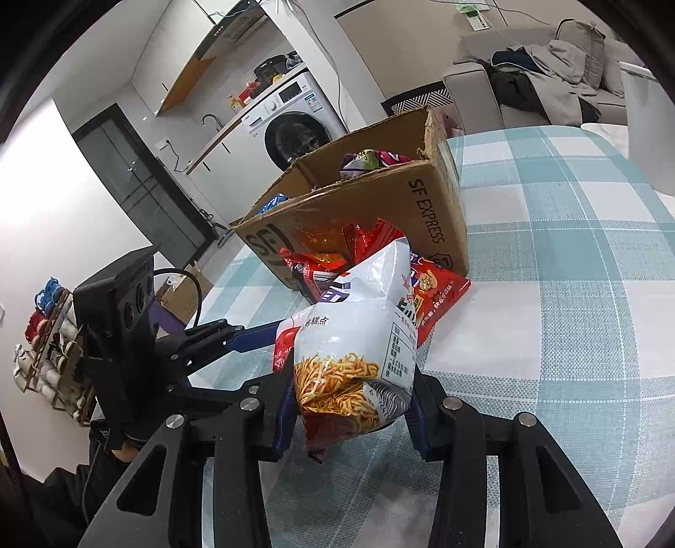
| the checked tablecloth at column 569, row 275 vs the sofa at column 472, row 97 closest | the checked tablecloth |
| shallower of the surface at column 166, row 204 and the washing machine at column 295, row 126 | the washing machine at column 295, row 126 |
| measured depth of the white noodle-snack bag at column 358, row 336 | 4in |
